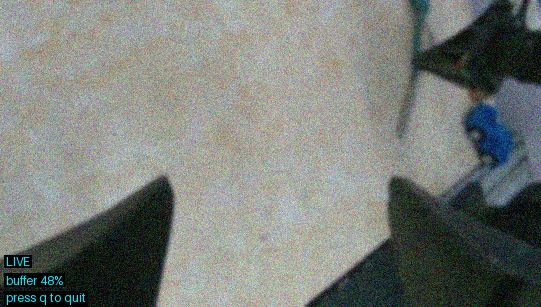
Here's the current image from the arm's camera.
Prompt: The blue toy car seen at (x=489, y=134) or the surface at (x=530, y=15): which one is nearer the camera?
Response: the surface at (x=530, y=15)

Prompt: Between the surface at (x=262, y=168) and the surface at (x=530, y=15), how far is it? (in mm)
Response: 372 millimeters

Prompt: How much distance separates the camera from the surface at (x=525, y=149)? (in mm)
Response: 806 millimeters

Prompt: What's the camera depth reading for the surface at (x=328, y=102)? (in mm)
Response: 475 millimeters

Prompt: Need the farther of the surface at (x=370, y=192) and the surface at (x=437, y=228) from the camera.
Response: the surface at (x=370, y=192)

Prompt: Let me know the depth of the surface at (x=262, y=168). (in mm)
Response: 408 millimeters

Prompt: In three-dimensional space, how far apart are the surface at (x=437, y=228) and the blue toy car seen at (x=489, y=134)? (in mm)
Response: 630 millimeters

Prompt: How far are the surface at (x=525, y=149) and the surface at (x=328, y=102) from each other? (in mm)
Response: 527 millimeters

